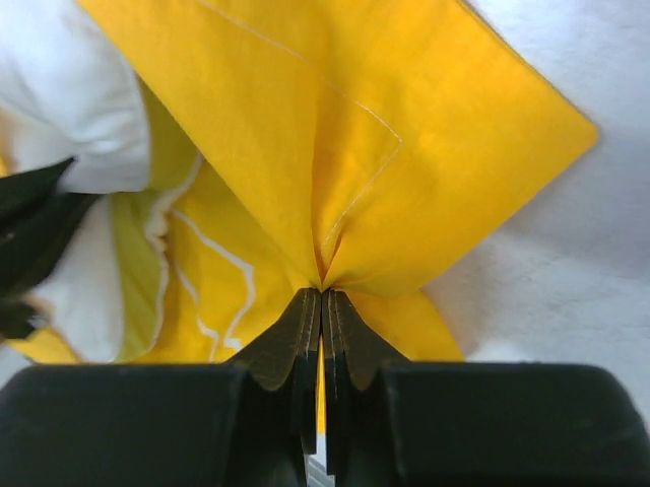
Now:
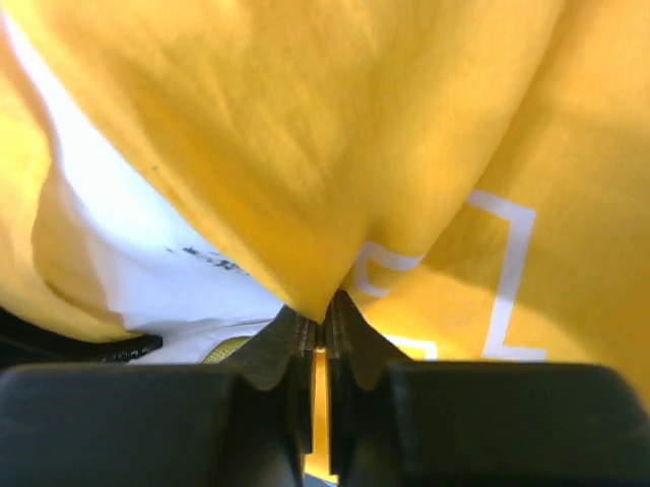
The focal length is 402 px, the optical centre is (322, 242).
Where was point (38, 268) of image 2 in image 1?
out of view
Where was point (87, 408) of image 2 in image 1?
on the gripper
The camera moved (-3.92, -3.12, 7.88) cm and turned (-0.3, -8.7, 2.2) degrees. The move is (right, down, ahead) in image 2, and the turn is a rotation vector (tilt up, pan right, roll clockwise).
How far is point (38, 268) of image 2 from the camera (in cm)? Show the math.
Same point in image 1: out of view, so can't triangulate
Estimated depth: about 13.8 cm
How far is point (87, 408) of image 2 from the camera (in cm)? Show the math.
Same point in image 1: it moves with the camera, so can't triangulate
Estimated depth: about 3.1 cm
